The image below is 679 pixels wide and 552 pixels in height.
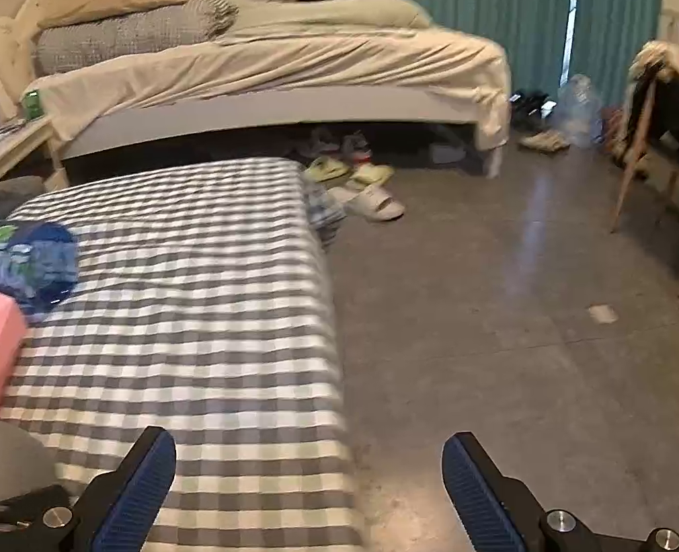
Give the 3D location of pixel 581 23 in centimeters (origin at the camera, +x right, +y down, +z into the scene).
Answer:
(210.0, -223.5, 262.8)

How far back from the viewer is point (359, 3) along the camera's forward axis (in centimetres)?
176.3

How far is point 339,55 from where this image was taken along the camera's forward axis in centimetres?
139.3

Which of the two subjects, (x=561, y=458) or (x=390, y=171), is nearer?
(x=561, y=458)

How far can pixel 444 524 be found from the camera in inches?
24.36

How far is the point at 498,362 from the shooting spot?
91.4 cm

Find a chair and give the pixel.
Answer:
(674,140)

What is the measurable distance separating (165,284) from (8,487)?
0.208m

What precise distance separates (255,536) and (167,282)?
0.208 m

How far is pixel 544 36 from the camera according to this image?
2794 millimetres

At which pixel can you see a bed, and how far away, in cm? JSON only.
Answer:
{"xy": [257, 66], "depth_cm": 137.0}

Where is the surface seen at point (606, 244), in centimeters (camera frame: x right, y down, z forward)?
(103.9, -15.1, 136.9)

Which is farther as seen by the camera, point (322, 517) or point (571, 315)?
point (571, 315)

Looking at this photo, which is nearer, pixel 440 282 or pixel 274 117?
pixel 440 282

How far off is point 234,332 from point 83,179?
177.5cm

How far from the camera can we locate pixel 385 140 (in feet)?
6.231

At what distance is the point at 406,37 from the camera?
142.5cm

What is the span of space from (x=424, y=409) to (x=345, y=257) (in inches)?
21.76

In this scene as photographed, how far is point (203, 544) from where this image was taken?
150 mm
